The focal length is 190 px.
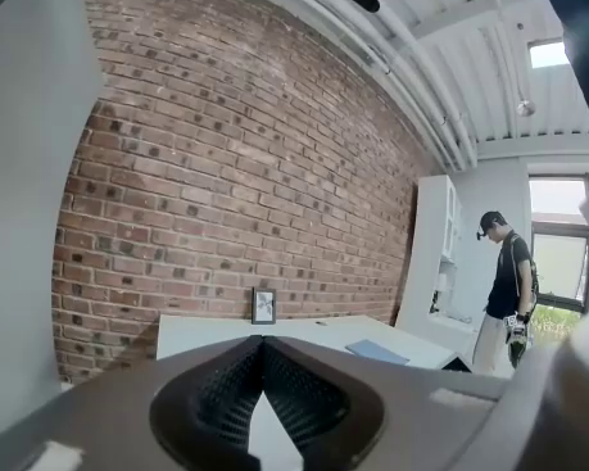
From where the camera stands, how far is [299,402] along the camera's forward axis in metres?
0.073

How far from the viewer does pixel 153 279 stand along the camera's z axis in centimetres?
55.1

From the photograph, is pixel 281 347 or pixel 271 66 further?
pixel 271 66

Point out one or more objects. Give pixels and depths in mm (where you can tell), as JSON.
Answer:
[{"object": "person", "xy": [508, 285]}, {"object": "desk", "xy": [218, 334], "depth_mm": 573}]

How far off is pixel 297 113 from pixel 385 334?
1.198 metres

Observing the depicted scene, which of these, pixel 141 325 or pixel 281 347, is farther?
pixel 141 325

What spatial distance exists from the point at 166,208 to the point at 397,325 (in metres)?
1.825

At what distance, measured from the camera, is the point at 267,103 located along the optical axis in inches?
30.62

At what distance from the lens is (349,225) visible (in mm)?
1127

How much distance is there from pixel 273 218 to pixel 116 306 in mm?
704

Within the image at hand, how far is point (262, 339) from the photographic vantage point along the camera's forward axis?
0.104 m

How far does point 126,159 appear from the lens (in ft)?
1.563

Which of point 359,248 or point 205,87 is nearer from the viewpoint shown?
point 205,87

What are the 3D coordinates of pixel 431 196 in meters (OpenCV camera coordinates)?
(1.148, -0.321, 1.483)

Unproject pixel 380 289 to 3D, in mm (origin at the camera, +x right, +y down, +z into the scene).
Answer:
(652, 396, 1400)

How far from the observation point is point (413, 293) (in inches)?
57.70

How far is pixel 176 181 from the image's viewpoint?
585 millimetres

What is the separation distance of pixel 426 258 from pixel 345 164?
1.025m
